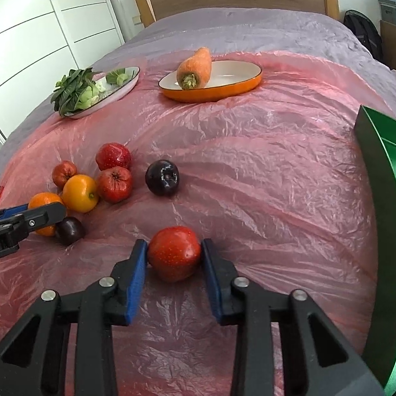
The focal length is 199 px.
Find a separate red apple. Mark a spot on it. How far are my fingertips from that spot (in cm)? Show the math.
Where the fingertips would meet: pixel (175, 247), depth: about 12.9 cm
Separate red apple: pixel (174, 254), depth: about 10.0 cm
Forward = object depth - fingertip depth = 10.0 - 12.9 = -2.9 cm
Right of the fingertips: about 0.0 cm
Down from the fingertips: about -0.5 cm
Distance = sqrt(forward^2 + right^2 + down^2) = sqrt((-2.9)^2 + 0.0^2 + (-0.5)^2) = 2.9 cm
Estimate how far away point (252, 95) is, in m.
0.22
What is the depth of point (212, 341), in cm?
8.0
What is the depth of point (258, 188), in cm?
12.7
